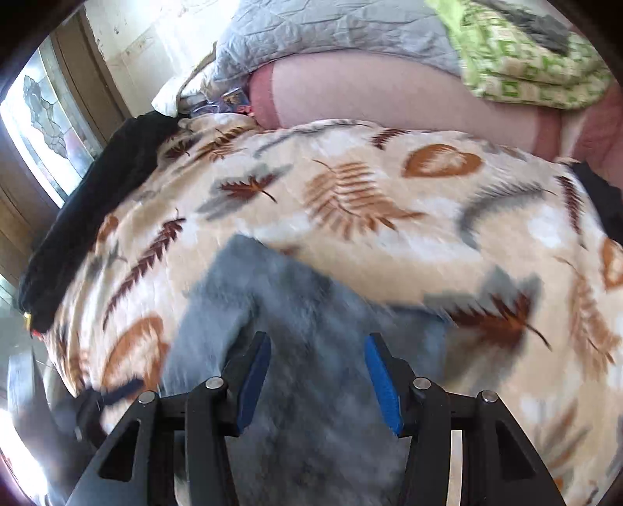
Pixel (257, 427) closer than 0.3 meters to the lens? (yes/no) yes
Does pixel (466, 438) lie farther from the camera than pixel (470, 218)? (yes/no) no
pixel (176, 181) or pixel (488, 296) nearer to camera pixel (488, 296)
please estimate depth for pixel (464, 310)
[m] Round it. 0.20 meters
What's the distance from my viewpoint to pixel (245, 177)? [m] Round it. 0.38 meters
